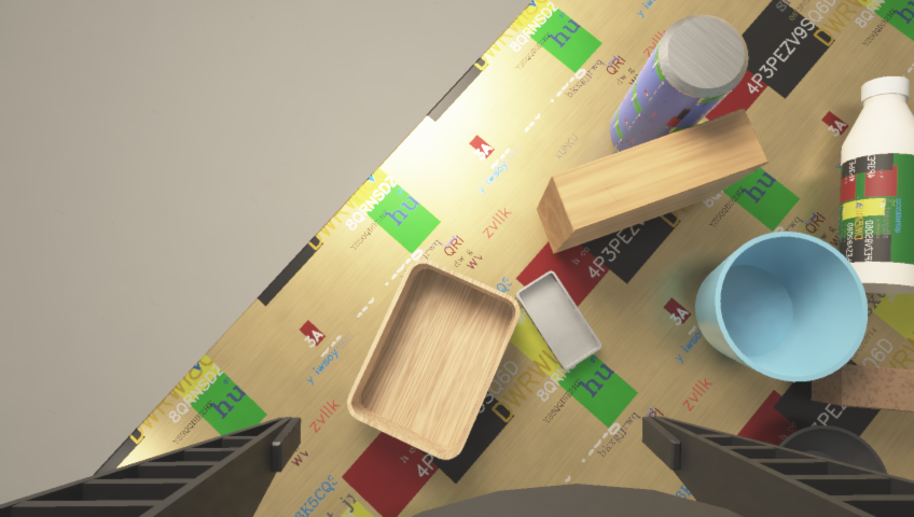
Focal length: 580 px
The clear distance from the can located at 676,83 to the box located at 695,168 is 4 millimetres.
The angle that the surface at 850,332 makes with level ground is 81 degrees.
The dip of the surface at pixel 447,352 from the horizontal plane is 0 degrees.
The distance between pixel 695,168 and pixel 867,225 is 152 millimetres.
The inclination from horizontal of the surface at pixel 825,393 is 90 degrees.
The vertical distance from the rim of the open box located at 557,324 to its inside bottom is 10 millimetres.
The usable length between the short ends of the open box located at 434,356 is 119 millimetres.
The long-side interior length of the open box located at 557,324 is 67 millimetres.
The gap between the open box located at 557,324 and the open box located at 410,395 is 5 millimetres.
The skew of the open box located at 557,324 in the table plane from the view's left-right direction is 58 degrees.
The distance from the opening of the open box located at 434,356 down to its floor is 35 millimetres.
